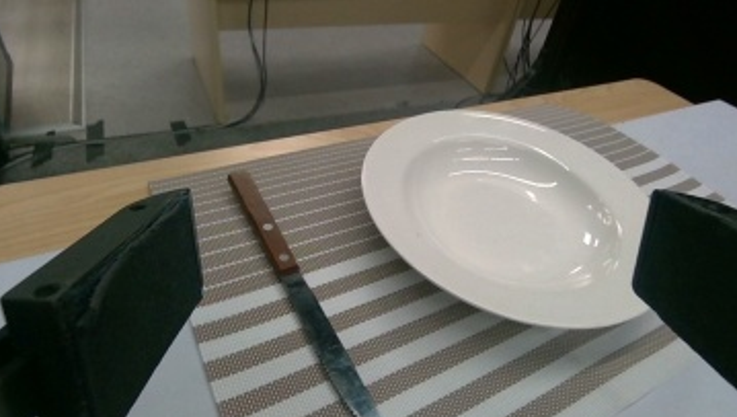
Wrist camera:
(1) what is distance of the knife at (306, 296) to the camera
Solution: 10 inches
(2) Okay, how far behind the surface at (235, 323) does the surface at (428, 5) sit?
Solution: 52 inches
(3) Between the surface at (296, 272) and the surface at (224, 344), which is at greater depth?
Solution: The surface at (296, 272)
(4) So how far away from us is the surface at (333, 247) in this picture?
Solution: 12 inches
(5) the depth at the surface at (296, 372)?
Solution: 9 inches
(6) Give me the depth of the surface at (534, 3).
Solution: 67 inches
